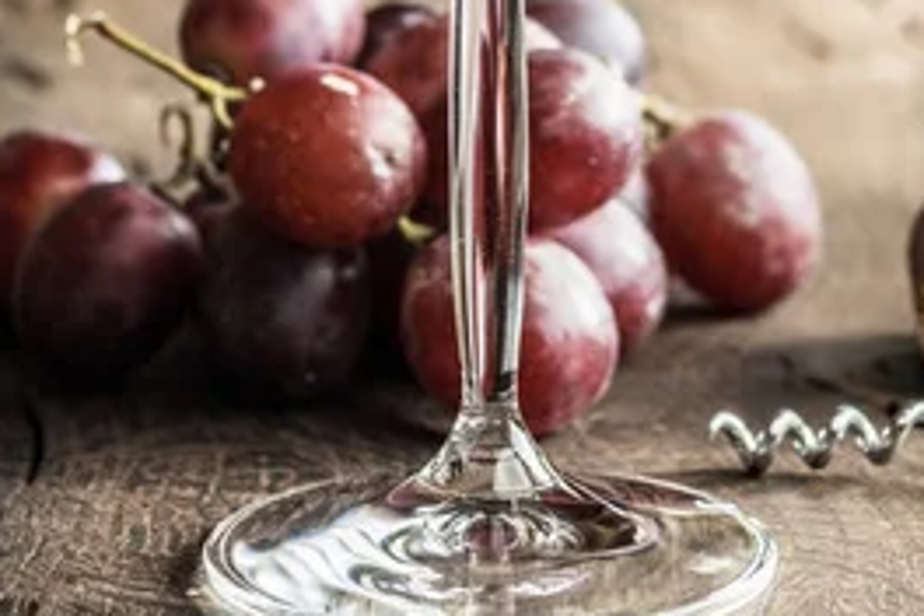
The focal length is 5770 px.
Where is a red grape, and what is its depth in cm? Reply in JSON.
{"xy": [547, 334], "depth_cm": 68.9}
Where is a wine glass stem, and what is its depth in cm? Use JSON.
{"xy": [488, 120], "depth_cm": 65.4}
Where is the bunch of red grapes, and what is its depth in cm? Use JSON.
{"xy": [372, 201], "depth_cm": 69.6}
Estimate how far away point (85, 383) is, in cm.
71.7
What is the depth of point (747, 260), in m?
0.74
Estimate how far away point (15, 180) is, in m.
0.74
